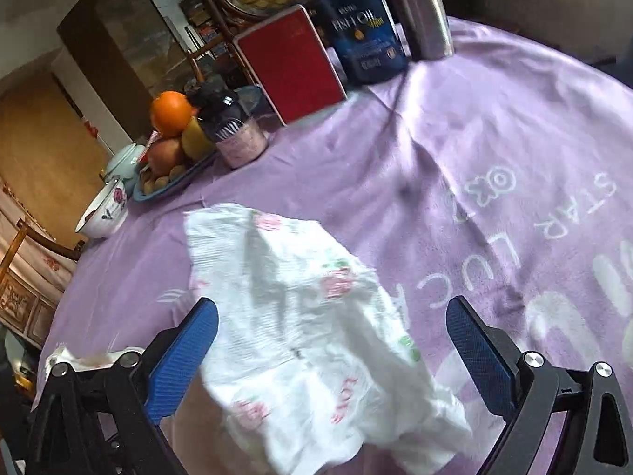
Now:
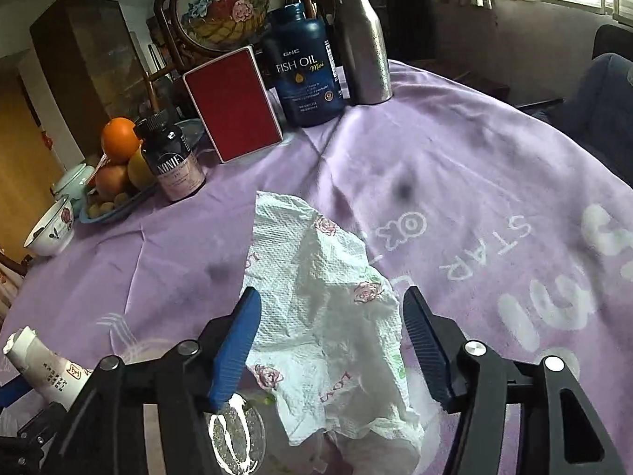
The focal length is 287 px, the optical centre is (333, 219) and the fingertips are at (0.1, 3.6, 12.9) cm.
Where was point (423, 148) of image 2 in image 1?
[499, 103]
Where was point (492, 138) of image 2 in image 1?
[565, 93]
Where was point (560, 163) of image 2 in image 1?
out of view
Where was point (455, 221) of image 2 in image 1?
[544, 177]
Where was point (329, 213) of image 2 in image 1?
[413, 169]
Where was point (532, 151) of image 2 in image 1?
[606, 107]
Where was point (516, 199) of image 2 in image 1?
[597, 156]
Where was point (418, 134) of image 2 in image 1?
[491, 89]
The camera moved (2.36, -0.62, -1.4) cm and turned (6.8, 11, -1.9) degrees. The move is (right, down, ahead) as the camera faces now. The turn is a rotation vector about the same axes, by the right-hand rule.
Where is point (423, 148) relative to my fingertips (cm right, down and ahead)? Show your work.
Same point in image 1: (499, 103)
Lens distortion: too large to triangulate
Depth by eye ≈ 28.4 cm
Right of the camera ≈ 9.4 cm
Down from the camera ≈ -7.5 cm
From the fingertips = (right, down, depth) - fingertips = (9.4, -7.5, 28.4) - (0.1, 3.6, 12.9) = (9.3, -11.1, 15.5) cm
Between the fingers? no
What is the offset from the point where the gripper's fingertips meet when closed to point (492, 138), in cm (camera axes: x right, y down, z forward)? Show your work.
Same point in image 1: (565, 93)
Lens distortion: too large to triangulate
Depth by eye ≈ 26.1 cm
Right of the camera ≈ 16.7 cm
Down from the camera ≈ -8.6 cm
From the fingertips = (right, down, depth) - fingertips = (16.7, -8.6, 26.1) - (0.1, 3.6, 12.9) = (16.6, -12.2, 13.2) cm
Between the fingers? no
